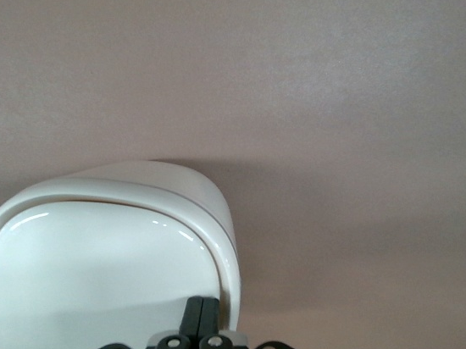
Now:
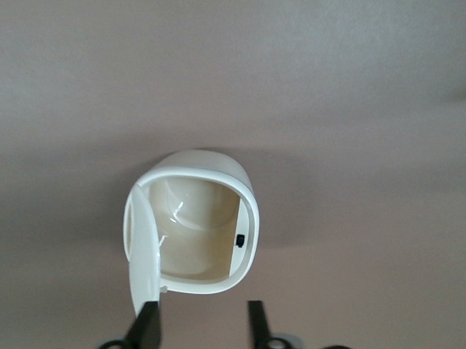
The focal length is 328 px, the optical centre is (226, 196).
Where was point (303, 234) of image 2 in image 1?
[315, 292]
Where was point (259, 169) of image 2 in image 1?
[245, 192]
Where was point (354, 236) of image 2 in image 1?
[394, 295]
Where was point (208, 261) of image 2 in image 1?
hidden
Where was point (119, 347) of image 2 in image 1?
on the gripper
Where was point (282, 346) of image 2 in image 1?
on the gripper
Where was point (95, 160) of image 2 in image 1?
out of view
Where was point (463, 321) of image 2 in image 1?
out of view
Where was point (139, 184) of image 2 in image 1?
out of view
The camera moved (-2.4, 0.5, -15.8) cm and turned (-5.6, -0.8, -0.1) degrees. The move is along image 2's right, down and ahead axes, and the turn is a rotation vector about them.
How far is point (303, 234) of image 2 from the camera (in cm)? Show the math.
Match in image 1: (315, 292)
Lens distortion: small
Without the rotation = (315, 292) rotated by (5.6, 0.8, 0.1) degrees = (318, 259)
Shift in y = 259 - 234 = 25 px
Pixels from centre = 259 - 196 = 63 px
Depth = (focal length * move down - pixels from centre * move ahead) / shift = (328 * 0.5 - 63 * (-15.8)) / 25 = (164 - (-995.4)) / 25 = 1159.4 / 25 = 46.4 cm
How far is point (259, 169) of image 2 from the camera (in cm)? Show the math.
Match in image 1: (245, 192)
Lens distortion: small
Without the rotation = (245, 192) rotated by (5.6, 0.8, 0.1) degrees = (250, 160)
Shift in x = 250 - 259 = -9 px, too small to triangulate
Estimated depth ≈ 43.2 cm
